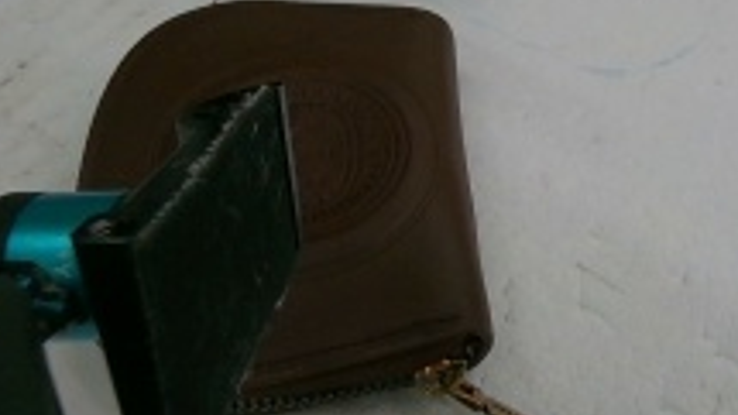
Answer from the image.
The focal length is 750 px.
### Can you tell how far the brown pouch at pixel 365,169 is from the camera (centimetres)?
16.4

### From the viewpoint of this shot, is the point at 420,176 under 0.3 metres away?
yes

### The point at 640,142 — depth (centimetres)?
20.0

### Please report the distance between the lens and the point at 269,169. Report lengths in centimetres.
10.4

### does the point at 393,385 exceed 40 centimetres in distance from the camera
no

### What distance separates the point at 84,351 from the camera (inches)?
7.0

